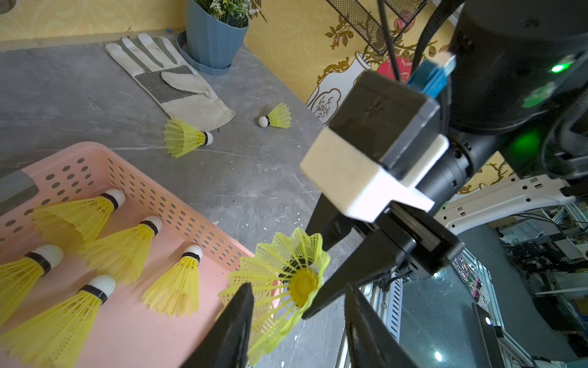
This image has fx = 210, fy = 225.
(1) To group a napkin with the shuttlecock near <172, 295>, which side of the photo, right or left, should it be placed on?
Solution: Left.
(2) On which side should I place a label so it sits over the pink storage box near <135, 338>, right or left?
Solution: Left.
